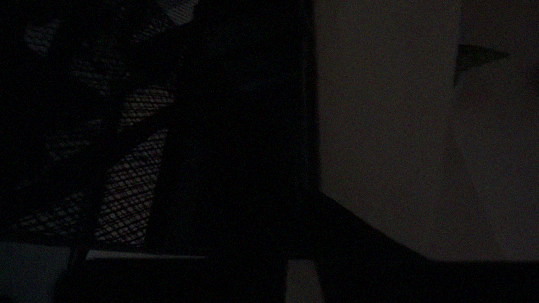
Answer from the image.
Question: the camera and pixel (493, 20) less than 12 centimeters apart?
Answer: Nope.

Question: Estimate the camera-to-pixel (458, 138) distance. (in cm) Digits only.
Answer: 24.2

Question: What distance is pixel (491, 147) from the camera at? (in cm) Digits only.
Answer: 23.0

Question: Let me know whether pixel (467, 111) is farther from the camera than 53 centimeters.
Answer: Nope.

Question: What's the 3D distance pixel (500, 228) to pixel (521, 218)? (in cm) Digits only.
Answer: 1.6

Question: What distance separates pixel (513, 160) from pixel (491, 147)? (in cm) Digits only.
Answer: 1.8

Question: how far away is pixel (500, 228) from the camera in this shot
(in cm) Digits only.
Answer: 20.9

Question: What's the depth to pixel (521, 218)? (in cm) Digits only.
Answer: 20.6

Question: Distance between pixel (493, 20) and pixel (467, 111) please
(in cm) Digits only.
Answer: 10.3

